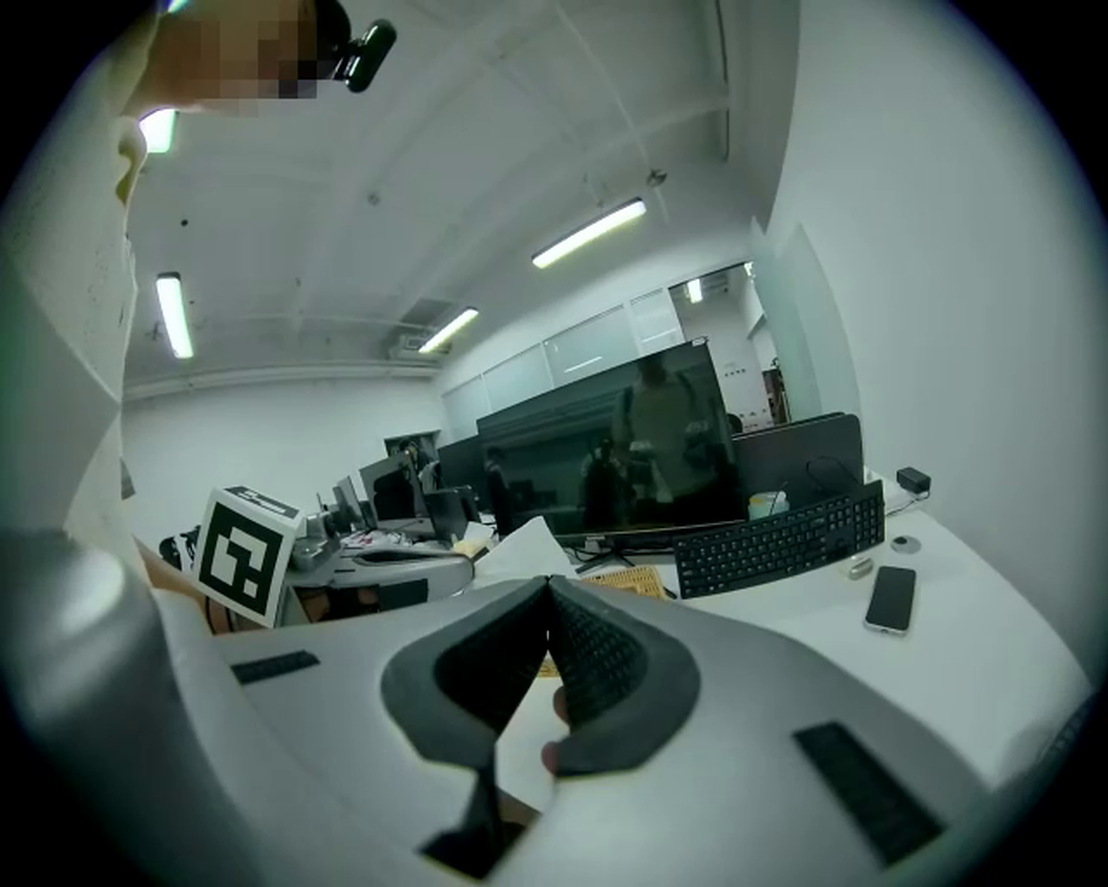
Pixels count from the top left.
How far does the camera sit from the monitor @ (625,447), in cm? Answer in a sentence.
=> The estimated depth of the monitor @ (625,447) from the camera is 52.2 cm.
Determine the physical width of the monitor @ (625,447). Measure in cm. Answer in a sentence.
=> The width of the monitor @ (625,447) is 34.2 cm.
